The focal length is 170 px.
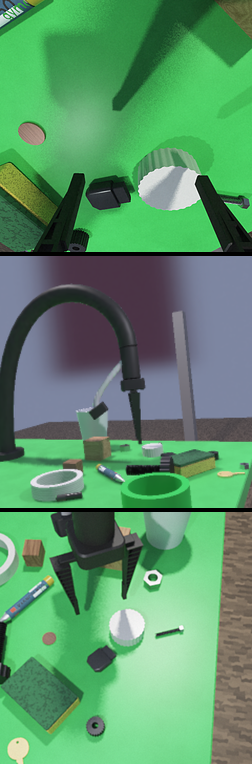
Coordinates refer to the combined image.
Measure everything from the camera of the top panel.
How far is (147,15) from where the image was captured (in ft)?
0.31

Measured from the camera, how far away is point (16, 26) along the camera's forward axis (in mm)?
102

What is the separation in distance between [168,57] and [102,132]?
0.07m

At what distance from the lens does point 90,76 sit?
11.4 centimetres

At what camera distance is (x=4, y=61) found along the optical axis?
0.11 m

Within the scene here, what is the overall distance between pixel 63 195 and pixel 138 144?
101 millimetres

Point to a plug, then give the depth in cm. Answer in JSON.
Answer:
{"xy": [107, 195], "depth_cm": 15.6}

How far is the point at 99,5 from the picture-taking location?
0.09m

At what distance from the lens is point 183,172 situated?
0.409 feet

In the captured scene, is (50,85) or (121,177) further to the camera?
(121,177)

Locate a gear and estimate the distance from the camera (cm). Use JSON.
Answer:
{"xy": [79, 242], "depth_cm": 20.1}

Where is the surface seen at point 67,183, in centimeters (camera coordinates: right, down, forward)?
(-5.7, 5.7, 16.9)

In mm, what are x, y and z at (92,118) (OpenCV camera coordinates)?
(-25, -6, 130)

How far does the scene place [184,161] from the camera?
0.13 meters

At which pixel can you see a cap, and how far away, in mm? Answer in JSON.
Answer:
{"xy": [168, 179], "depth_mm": 129}

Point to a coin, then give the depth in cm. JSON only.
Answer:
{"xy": [32, 133], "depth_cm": 13.8}

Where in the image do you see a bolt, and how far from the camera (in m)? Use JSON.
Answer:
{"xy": [238, 201], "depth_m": 0.159}

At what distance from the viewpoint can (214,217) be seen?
0.08 m

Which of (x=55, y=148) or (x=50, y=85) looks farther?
(x=55, y=148)

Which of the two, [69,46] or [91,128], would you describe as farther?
[91,128]

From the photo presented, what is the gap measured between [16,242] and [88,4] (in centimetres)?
21.9

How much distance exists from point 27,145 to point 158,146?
110 millimetres

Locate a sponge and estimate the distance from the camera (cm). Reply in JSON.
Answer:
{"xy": [22, 210], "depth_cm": 15.0}
